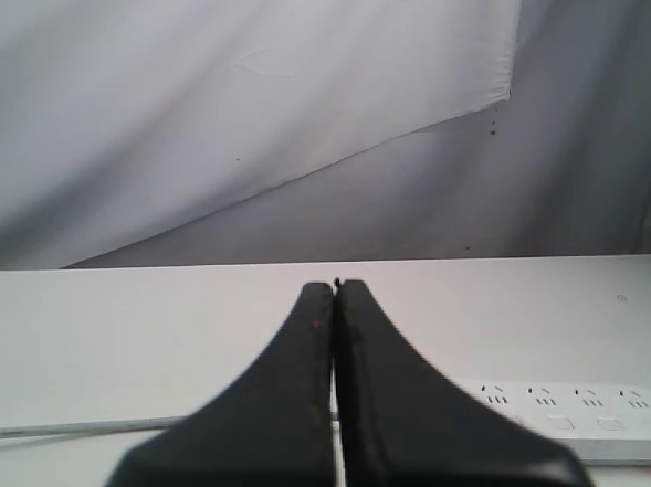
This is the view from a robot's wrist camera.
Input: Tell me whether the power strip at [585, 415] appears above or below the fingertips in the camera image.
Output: In the camera image, the power strip at [585, 415] is below the fingertips.
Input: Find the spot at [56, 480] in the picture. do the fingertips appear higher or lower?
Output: The fingertips are higher in the picture.
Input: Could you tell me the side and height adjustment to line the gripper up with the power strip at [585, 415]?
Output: 202 mm right and 244 mm down to line up with the power strip at [585, 415].
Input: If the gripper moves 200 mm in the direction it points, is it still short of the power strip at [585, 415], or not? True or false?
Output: true
